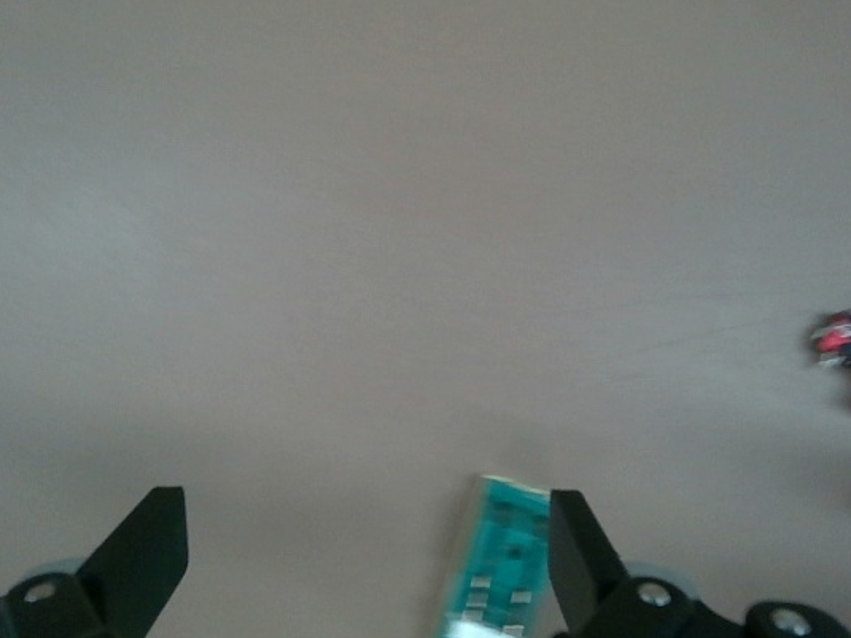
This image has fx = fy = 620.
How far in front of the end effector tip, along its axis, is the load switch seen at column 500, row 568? about 14.8cm
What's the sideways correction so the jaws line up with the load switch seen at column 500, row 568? right: 5.9cm
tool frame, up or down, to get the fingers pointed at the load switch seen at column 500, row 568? down
